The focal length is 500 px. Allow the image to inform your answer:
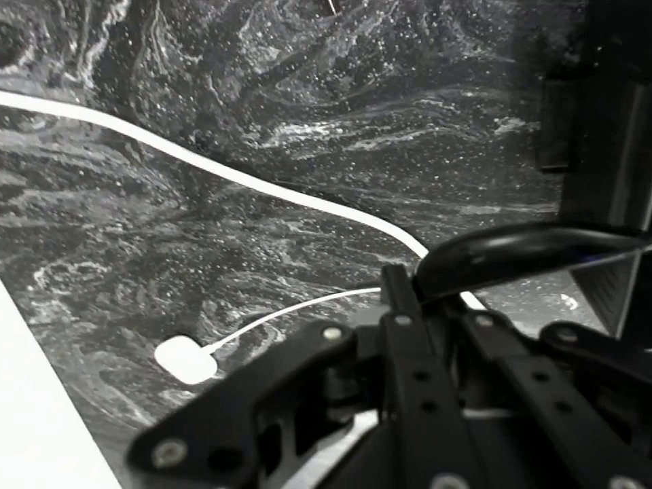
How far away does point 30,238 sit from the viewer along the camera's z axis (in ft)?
1.448

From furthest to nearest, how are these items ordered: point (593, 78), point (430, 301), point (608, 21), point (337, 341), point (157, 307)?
point (157, 307)
point (593, 78)
point (608, 21)
point (430, 301)
point (337, 341)

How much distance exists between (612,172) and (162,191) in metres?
0.332

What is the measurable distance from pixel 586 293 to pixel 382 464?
1.208ft

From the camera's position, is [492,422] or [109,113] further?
[109,113]

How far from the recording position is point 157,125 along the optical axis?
379 mm

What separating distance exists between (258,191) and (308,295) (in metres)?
0.119

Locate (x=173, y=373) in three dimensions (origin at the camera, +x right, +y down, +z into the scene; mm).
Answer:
(-168, 143, 547)

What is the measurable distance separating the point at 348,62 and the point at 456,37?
0.074m

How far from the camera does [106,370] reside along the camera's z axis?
0.546 metres

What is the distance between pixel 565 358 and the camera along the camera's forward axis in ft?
0.378

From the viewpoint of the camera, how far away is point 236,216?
0.424m

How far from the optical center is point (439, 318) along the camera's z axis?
14.3cm

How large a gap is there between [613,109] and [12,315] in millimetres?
550

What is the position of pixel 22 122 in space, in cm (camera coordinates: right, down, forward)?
(-23.2, -9.3, 37.9)

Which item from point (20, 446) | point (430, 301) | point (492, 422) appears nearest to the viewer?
point (492, 422)

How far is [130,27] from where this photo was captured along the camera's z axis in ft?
1.110

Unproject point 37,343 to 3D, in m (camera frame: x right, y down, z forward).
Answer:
(-0.305, 0.105, 0.524)

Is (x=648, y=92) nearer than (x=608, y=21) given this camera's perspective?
Yes

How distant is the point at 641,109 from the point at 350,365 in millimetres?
258

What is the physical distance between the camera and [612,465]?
0.073 m

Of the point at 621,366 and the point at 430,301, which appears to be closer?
the point at 621,366

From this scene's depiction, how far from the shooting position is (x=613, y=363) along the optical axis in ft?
0.359
